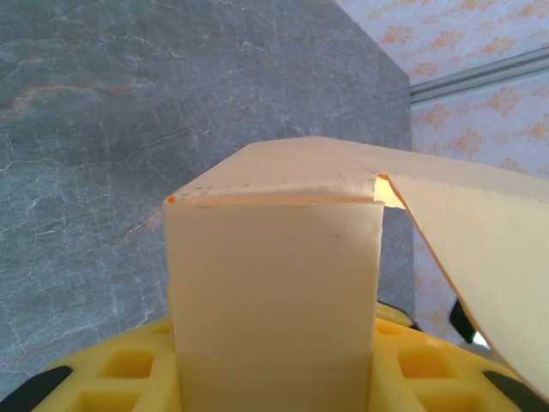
| the surface at (430, 373) camera depth | 64 millimeters |
| the surface at (78, 94) camera depth | 229 millimeters |
| the surface at (171, 228) camera range | 58 millimeters |
